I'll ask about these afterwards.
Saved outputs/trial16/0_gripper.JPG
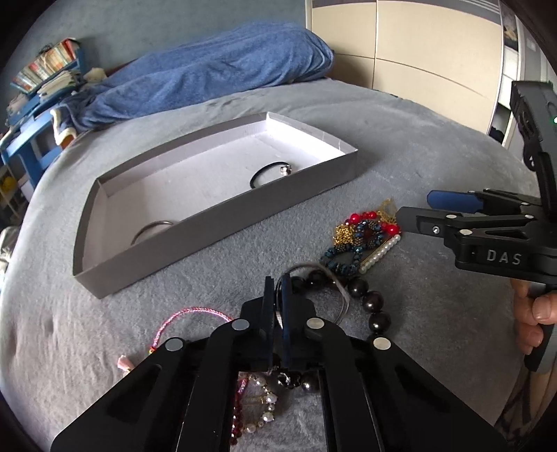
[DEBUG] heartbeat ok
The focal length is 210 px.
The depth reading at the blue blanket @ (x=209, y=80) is 71.1cm.
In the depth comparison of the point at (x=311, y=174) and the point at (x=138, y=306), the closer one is the point at (x=138, y=306).
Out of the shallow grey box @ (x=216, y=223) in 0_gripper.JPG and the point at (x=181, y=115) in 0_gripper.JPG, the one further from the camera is the point at (x=181, y=115) in 0_gripper.JPG.
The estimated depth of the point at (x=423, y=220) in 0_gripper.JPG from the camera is 11.9cm.
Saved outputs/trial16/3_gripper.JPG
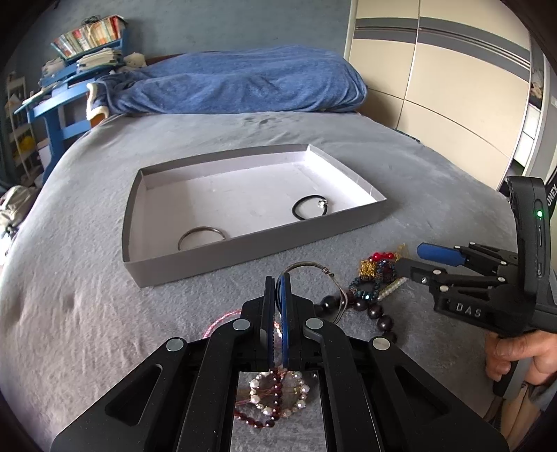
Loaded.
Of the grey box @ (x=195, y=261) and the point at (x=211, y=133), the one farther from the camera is the point at (x=211, y=133).
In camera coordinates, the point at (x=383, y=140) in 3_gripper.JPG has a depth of 64.1cm.
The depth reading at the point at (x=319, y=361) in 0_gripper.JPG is 6.4cm.
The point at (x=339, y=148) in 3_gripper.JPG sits 48.9cm from the camera.
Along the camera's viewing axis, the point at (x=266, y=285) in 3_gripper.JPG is 10.8cm out.
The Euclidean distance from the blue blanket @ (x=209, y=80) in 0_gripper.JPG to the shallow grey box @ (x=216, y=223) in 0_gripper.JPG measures 87.2cm.
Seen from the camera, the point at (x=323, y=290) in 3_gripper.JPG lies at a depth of 18.1cm.
